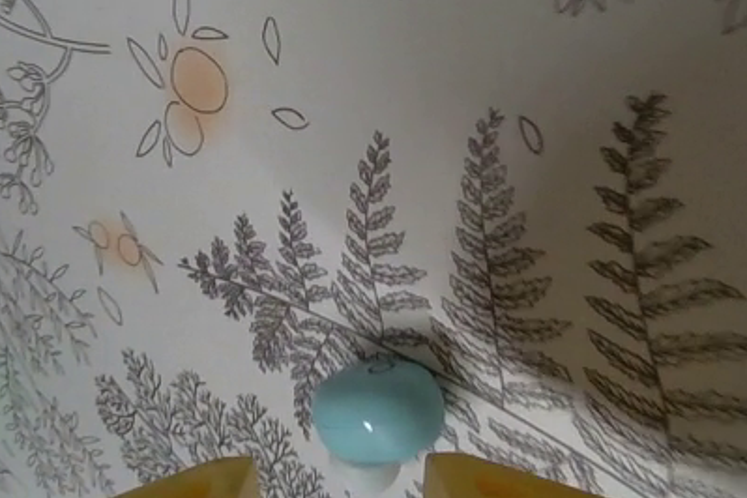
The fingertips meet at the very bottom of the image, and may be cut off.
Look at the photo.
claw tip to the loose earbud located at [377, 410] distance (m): 0.016
